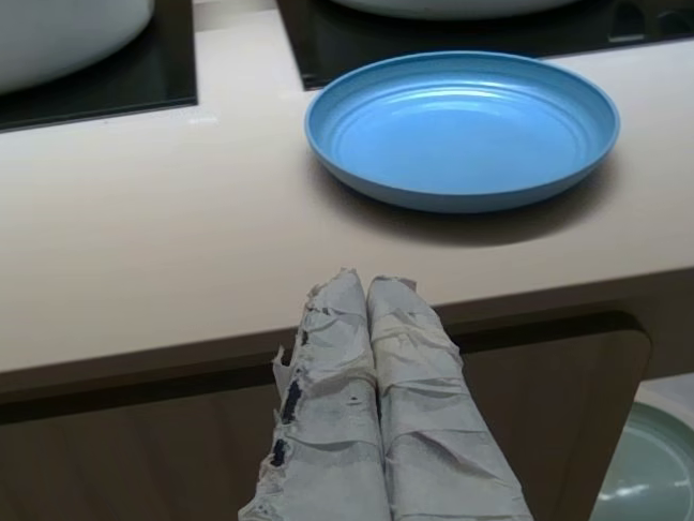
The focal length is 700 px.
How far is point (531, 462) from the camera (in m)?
0.458
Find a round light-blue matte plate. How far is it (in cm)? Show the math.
Position in the image: (447, 131)
Edges: (306, 132), (618, 132)
Apparent size = 618 - 306 = 312 px
Physical size ~ 19.2 cm
Distance = focal length * physical size / apparent size = 700 * 19.2 / 312 = 43.1 cm
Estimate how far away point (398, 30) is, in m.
0.625
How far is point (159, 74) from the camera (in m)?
0.597
